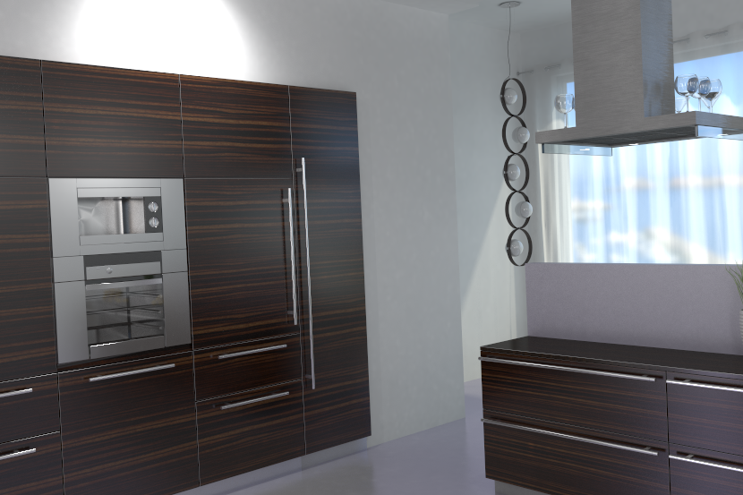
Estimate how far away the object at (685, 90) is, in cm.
435.4
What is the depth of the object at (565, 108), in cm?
487.3
